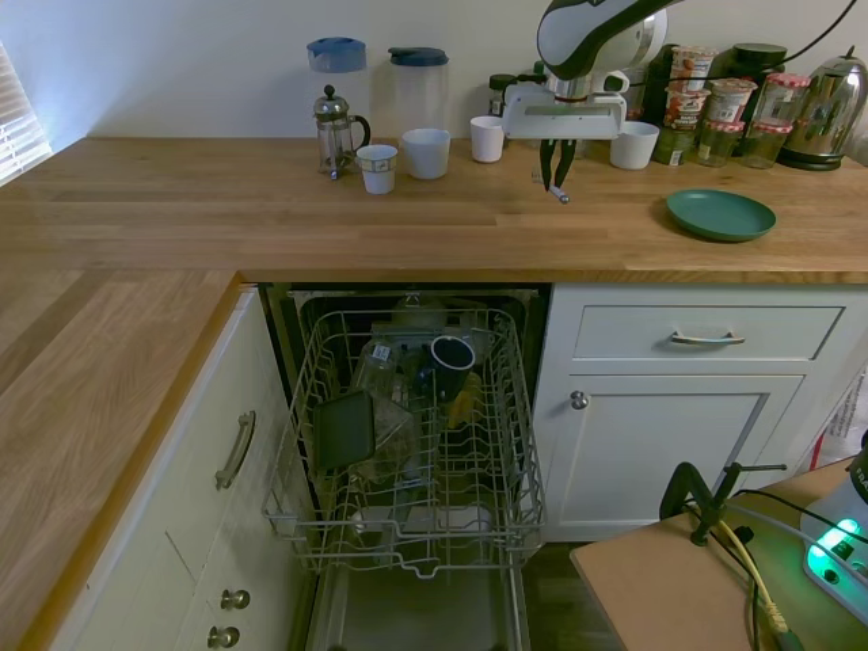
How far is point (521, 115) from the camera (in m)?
0.864
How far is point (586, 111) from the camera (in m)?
0.869
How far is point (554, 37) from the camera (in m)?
0.678
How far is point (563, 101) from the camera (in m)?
0.843
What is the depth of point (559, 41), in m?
0.675
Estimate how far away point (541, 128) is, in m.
0.879
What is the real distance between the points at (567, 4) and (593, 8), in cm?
4.1
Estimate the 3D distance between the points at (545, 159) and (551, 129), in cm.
5.5
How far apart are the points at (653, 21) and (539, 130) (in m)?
0.229
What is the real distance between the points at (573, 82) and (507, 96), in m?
0.103
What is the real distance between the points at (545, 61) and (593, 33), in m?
0.079
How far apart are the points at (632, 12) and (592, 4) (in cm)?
5.6
